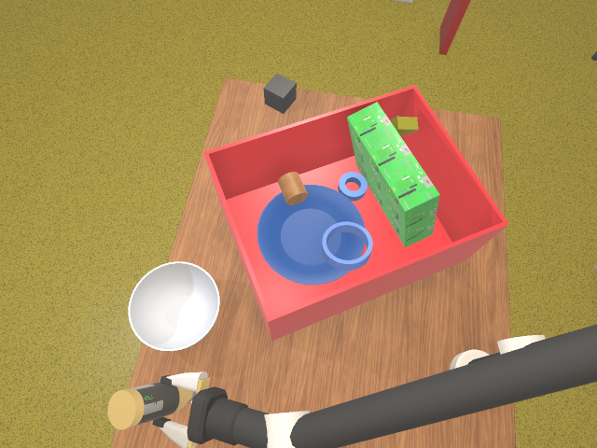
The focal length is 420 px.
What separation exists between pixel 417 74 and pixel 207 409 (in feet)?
5.56

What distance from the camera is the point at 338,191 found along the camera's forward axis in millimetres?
828

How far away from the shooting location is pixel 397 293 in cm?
77.3

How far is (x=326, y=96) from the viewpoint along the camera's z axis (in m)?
0.96

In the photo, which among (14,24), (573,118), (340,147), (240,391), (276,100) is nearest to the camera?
(240,391)

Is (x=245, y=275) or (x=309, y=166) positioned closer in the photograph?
(x=245, y=275)

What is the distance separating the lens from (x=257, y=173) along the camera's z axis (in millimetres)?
800

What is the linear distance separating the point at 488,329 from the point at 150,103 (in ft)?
5.03

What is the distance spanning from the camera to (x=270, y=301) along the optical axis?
2.486 ft

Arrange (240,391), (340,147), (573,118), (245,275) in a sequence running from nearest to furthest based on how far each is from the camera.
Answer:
(240,391)
(245,275)
(340,147)
(573,118)

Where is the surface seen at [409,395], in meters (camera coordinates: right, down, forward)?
(0.117, 0.181, 0.442)

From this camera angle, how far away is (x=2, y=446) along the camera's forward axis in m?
1.21

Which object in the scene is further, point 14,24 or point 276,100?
point 14,24

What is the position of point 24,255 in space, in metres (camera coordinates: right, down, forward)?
(-0.949, 0.108, 1.445)

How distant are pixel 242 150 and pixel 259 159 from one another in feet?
0.17

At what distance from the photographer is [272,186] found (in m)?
0.86

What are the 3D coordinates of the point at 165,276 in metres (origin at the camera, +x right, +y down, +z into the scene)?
(-0.236, 0.094, 0.742)

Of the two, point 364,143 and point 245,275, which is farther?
point 245,275

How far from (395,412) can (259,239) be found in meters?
0.42

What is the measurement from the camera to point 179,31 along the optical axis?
1.90 metres

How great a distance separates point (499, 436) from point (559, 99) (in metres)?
1.63

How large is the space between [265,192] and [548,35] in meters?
1.86

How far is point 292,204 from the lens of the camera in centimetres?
81.1
